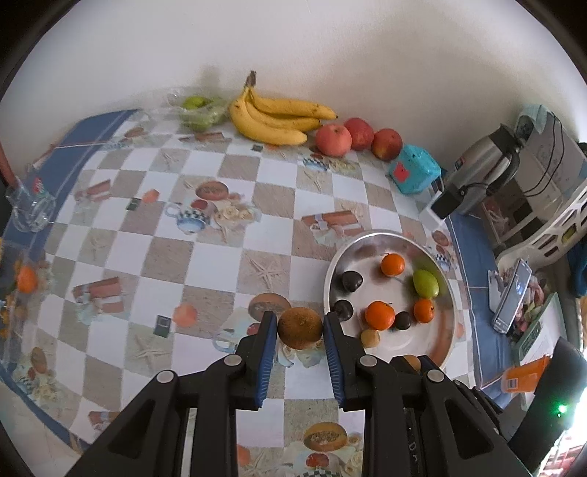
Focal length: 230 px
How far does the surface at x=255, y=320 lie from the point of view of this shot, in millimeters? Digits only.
258
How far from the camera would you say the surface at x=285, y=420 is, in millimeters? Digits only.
210
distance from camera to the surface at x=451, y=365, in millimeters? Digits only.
282
